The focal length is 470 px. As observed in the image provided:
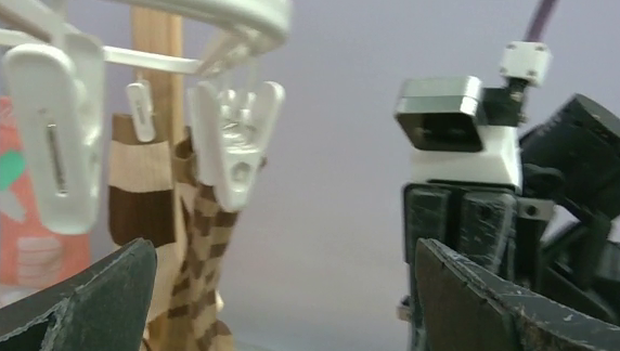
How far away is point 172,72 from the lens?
15.68 inches

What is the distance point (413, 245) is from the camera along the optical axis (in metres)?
0.26

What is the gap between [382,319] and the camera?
27.19 inches

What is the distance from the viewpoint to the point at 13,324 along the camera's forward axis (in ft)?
0.25

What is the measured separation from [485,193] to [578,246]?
10.1 centimetres

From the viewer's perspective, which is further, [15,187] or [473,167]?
[15,187]

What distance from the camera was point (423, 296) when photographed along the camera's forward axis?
142mm

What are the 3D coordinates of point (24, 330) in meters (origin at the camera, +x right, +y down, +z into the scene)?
(-0.048, 0.026, 0.074)

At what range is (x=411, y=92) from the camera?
0.25 meters

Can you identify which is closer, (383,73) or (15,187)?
(15,187)

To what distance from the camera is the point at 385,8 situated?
0.54 meters

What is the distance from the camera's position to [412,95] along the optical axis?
0.814ft

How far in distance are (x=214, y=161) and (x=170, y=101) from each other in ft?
0.88

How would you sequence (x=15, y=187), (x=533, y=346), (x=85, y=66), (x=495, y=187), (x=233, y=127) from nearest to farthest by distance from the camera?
(x=533, y=346)
(x=85, y=66)
(x=233, y=127)
(x=495, y=187)
(x=15, y=187)

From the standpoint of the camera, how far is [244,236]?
2.249 feet

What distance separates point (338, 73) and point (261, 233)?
0.26 metres

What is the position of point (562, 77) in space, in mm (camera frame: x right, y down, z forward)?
(277, -108, 532)

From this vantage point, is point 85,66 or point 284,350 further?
point 284,350

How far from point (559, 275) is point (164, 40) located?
1.188ft

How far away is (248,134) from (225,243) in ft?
0.39

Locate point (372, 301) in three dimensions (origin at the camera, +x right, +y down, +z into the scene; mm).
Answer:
(90, 184, 684)

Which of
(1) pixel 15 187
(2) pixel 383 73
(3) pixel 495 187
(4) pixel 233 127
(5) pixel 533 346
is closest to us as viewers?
(5) pixel 533 346

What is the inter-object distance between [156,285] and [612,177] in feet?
1.30
